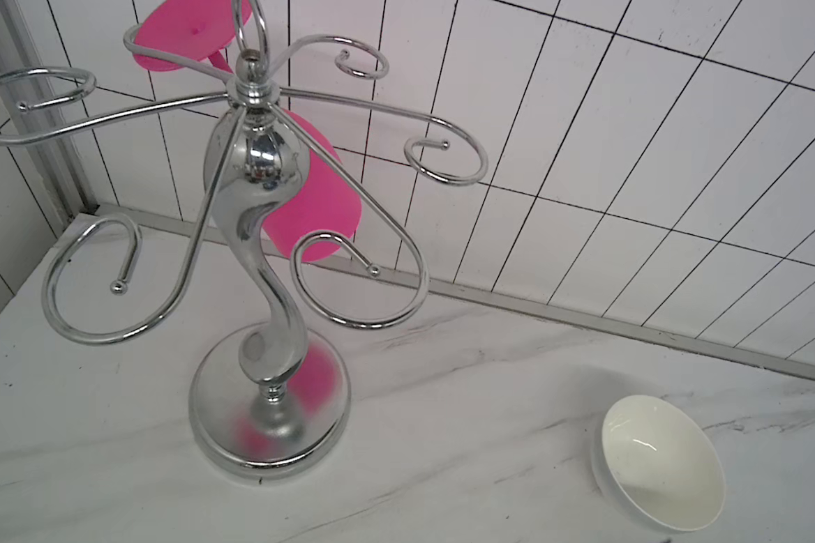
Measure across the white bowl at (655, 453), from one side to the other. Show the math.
Actual size: about 9.8 cm
Edges: (636, 508), (690, 418)
Size in pixels = sqrt((690 - 636)^2 + (508 - 418)^2) = 105 px
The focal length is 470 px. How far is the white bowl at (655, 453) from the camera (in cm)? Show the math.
Depth = focal length * actual size / size in pixels = 470 * 9.8 / 105 = 43.9 cm
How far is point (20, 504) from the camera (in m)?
0.364
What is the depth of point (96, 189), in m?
0.550
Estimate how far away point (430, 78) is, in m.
0.421
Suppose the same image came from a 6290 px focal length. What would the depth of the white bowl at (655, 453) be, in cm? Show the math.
Depth = focal length * actual size / size in pixels = 6290 * 9.8 / 105 = 587.1 cm
